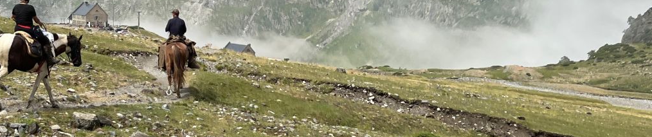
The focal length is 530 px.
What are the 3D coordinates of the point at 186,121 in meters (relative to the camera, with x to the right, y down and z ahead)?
(-5.32, 2.03, 19.51)

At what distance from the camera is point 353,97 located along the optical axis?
3916 centimetres

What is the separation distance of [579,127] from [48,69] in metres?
33.2

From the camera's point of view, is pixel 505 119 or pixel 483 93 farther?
pixel 483 93

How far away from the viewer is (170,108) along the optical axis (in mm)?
21782

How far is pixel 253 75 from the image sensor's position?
42187 millimetres

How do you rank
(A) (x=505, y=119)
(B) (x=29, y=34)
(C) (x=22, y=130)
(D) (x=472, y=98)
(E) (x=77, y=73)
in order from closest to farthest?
(C) (x=22, y=130)
(B) (x=29, y=34)
(E) (x=77, y=73)
(A) (x=505, y=119)
(D) (x=472, y=98)

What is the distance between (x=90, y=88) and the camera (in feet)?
81.9

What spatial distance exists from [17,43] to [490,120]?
28334mm

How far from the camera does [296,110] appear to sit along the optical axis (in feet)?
97.6

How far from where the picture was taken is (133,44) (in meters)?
48.7

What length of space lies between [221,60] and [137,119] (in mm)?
29763

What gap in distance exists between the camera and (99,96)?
75.7 feet

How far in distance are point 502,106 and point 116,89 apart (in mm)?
28563

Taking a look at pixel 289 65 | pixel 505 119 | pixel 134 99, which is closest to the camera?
pixel 134 99

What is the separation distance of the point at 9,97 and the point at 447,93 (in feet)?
109

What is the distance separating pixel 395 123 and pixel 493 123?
791cm

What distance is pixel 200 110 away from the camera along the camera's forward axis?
2296cm

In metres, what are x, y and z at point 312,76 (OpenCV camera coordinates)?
(-1.24, 0.66, 44.20)

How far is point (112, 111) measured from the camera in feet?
60.6

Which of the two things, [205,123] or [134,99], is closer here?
[205,123]

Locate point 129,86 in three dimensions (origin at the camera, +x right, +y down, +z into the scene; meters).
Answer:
(-10.74, 0.97, 27.70)

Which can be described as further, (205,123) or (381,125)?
(381,125)
